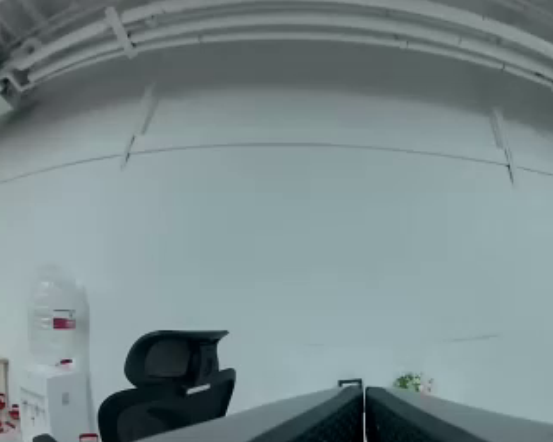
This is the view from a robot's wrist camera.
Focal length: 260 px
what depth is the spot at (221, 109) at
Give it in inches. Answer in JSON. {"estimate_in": 72.0}
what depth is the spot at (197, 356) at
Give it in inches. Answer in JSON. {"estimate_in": 28.0}
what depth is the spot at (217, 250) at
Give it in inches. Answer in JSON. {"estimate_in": 55.7}
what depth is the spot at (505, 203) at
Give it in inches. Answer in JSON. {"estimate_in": 47.6}
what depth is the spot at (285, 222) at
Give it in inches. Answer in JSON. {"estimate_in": 55.2}
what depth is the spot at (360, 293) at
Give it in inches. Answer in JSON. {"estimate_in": 46.5}
